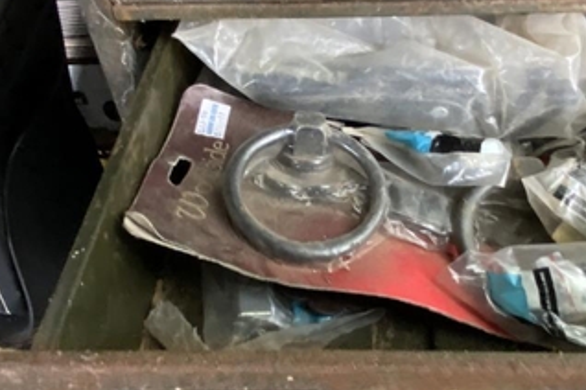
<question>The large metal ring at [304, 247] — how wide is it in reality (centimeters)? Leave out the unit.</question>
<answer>7.3</answer>
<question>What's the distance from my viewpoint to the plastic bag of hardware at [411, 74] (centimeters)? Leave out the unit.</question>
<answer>56.6</answer>
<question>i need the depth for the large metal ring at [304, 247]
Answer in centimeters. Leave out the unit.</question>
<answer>51.4</answer>
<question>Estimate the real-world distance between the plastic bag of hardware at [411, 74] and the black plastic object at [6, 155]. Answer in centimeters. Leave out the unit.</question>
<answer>21.0</answer>
